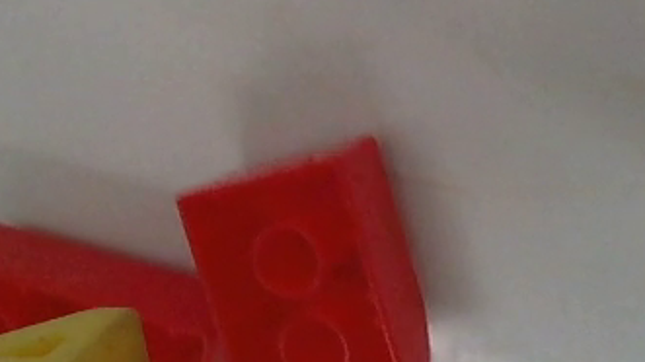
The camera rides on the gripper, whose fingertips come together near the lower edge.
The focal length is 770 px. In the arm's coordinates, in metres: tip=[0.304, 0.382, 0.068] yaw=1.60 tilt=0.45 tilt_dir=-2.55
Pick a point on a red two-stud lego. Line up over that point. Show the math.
Red two-stud lego: at (308, 294)
Where the gripper would land: (481, 232)
Gap right in the image ~ -0.025 m
Gap up in the image ~ -0.006 m
Image right, in the arm's axes = (cos(yaw), sin(yaw)) = (cos(1.60), sin(1.60)) = (-0.029, 1.000)
Image up, in the arm's axes = (-sin(yaw), cos(yaw)) = (-1.000, -0.029)
Move = gap right * image right + gap up * image up = -0.025 * (-0.029, 1.000) + (-0.006) * (-1.000, -0.029) = (0.007, -0.025) m
Goal = tip + move = (0.304, 0.382) + (0.007, -0.025) = (0.311, 0.357) m
Distance to move = sqrt(0.007**2 + (-0.025)**2) = 0.026 m
Lined up before moving (within 0.02 m)? 0.026 >= 0.02, so no
